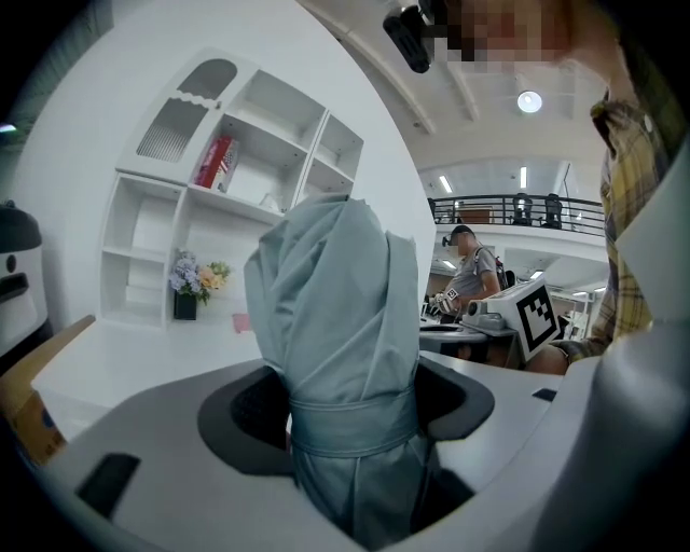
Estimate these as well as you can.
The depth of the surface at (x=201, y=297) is 49.4cm.
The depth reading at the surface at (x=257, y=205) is 52.1cm.
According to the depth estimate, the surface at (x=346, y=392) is 7.0cm from the camera.
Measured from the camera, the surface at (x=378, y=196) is 129.7cm away.
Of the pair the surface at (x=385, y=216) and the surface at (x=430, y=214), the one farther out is the surface at (x=430, y=214).
